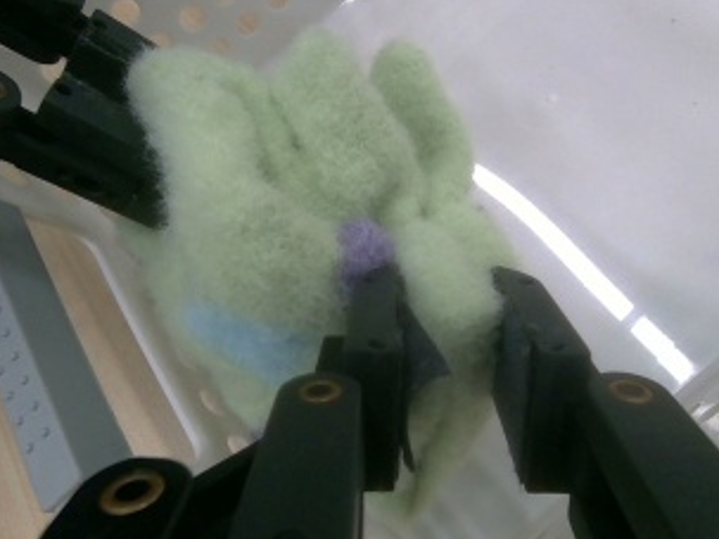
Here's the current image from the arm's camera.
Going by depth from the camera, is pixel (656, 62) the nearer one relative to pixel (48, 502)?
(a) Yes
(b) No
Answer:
b
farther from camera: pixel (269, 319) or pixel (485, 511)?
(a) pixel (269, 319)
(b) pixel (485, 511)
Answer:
b
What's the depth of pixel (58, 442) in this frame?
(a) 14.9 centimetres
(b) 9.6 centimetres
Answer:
b
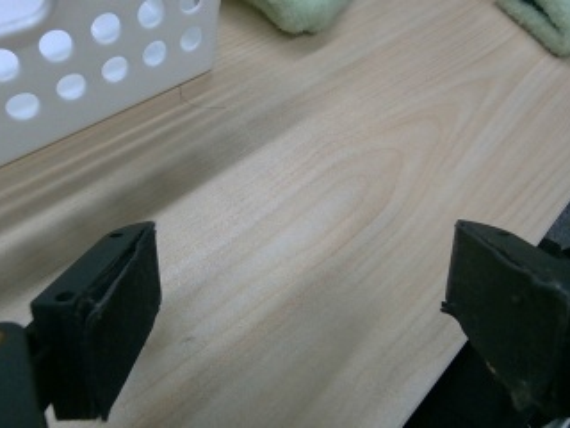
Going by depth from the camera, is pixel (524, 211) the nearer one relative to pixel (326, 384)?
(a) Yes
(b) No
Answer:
b
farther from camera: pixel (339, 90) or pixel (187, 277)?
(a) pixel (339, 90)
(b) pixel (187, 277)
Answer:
a
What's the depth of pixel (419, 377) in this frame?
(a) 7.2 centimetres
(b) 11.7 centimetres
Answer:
b
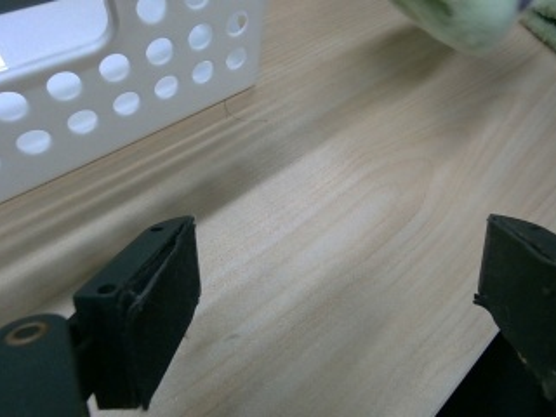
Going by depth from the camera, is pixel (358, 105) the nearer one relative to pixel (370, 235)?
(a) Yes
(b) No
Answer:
b
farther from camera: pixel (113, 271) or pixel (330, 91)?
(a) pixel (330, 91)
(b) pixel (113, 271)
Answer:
a
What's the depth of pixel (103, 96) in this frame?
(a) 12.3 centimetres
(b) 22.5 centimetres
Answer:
a
